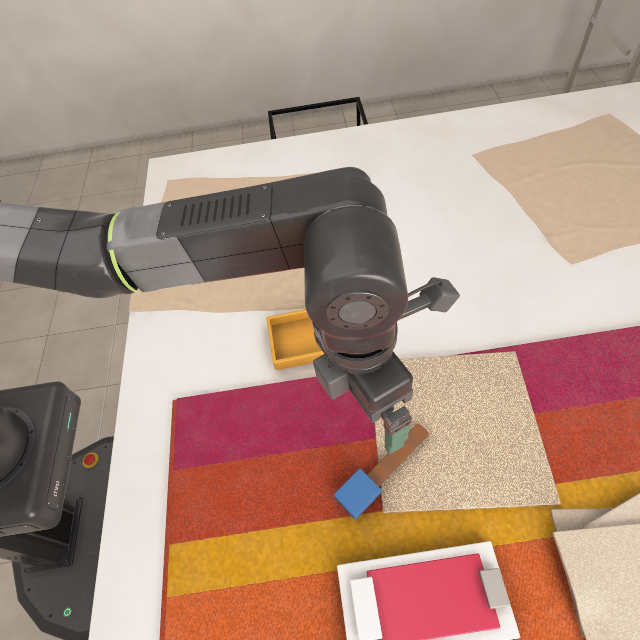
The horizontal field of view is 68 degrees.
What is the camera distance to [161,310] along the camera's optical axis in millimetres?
1127

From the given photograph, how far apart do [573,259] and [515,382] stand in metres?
0.38

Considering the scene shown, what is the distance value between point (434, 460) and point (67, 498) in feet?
3.68

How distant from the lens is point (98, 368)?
193.3cm

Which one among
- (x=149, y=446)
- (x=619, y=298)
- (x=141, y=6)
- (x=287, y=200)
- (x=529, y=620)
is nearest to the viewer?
(x=287, y=200)

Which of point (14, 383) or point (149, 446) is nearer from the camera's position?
point (149, 446)

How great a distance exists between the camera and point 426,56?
2631mm

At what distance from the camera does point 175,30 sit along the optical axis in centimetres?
236.3

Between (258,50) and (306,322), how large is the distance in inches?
80.32

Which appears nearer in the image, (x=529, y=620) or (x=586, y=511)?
(x=529, y=620)

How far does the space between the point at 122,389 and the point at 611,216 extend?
1224mm

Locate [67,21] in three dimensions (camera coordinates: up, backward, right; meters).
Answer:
(1.436, -2.272, -1.214)

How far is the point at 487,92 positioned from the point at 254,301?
7.838 ft

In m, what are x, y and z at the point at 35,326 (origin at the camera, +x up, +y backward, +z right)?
(-0.029, -2.086, -1.257)

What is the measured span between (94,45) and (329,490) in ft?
8.35

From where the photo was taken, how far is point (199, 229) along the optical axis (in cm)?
38.1

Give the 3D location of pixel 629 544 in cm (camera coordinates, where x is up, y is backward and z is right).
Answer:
(-34.9, -73.4, 48.1)

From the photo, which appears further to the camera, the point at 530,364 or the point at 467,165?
the point at 467,165

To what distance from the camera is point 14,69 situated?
2415 millimetres

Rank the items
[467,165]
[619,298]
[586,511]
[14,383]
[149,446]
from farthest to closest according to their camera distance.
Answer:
[14,383] → [467,165] → [619,298] → [149,446] → [586,511]

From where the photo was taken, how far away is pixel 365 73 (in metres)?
2.67

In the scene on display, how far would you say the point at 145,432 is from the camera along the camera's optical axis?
37.59 inches

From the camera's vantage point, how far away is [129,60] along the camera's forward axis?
245.0 centimetres
